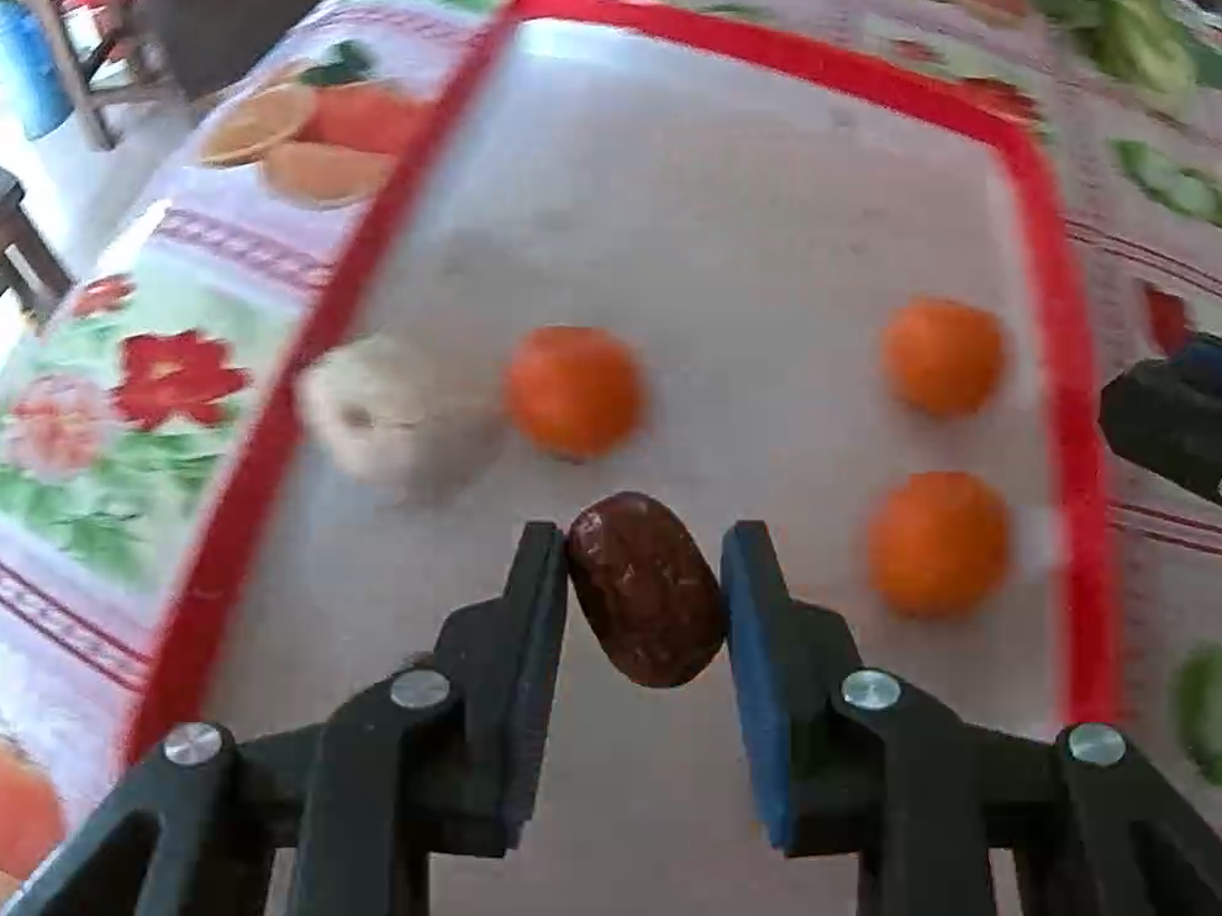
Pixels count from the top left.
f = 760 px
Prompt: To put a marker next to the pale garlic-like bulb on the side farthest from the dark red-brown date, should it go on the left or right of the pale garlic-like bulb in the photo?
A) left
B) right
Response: A

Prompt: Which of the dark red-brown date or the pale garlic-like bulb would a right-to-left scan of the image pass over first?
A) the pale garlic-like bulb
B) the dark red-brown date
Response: B

